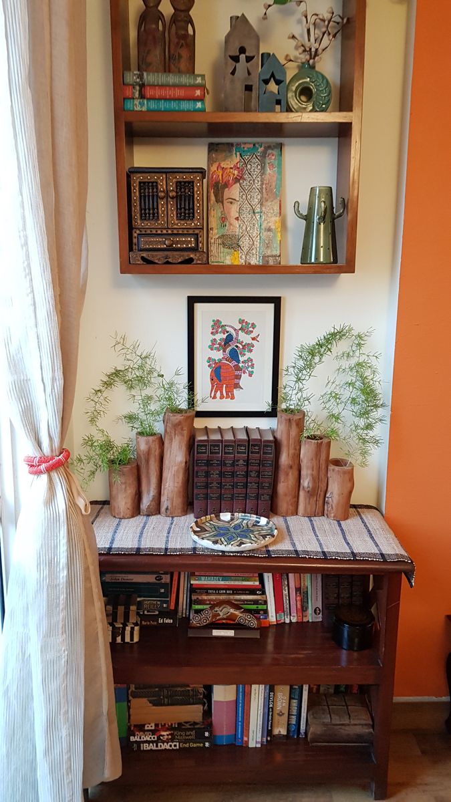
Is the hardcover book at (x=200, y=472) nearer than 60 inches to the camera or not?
nope
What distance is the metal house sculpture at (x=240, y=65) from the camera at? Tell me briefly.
Along the camera's viewing axis, the metal house sculpture at (x=240, y=65) is 208.8 centimetres out.
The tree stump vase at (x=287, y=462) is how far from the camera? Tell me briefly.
The camera sees the tree stump vase at (x=287, y=462) at a depth of 223.7 centimetres.
